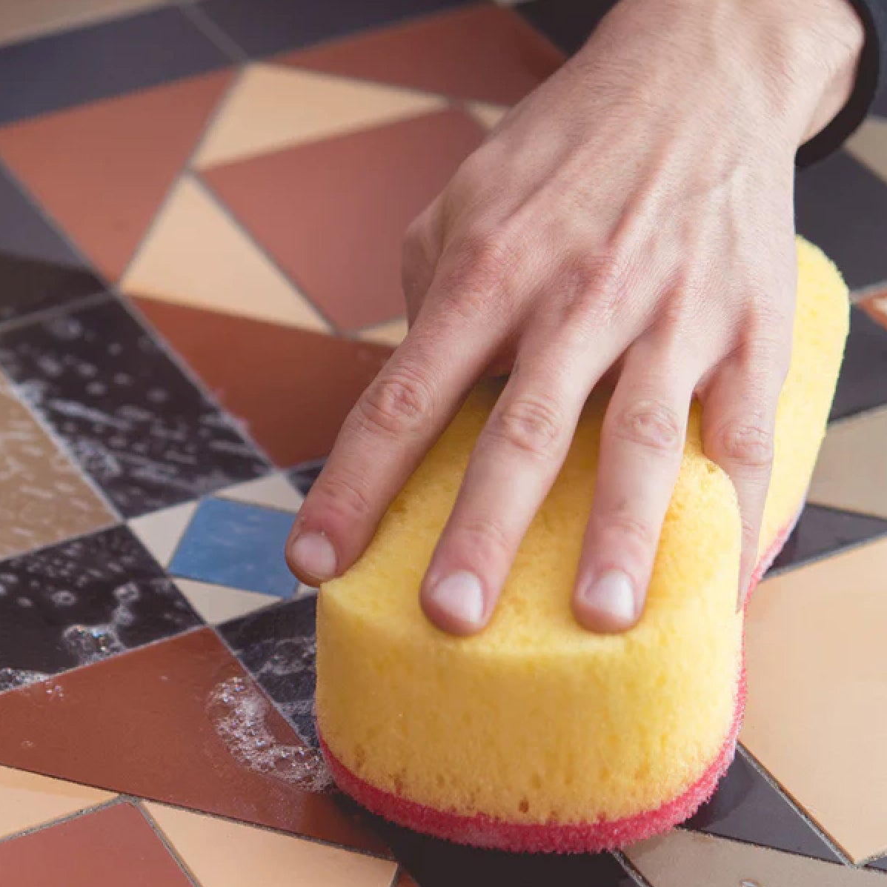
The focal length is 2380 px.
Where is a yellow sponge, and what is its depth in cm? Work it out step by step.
Location: (552, 676)
Edges: (371, 807), (846, 336)
Size in the image = √((846 - 371)² + (807 - 336)²) = 669 px
Actual size ≈ 15.5 cm
Distance from the camera = focal length · actual size / size in the image = 2380 · 15.5 / 669 = 55.1 cm
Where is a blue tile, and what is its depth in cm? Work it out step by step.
Location: (237, 547)
Edges: (183, 536), (297, 581)
Size in the image = √((297 - 183)² + (581 - 536)²) = 123 px
Actual size ≈ 3.4 cm
Distance from the camera = focal length · actual size / size in the image = 2380 · 3.4 / 123 = 65.8 cm
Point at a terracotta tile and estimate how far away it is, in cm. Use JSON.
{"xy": [158, 734], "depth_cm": 60.0}
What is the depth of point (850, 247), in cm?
76.7
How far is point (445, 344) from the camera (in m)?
0.58
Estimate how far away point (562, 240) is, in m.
0.60
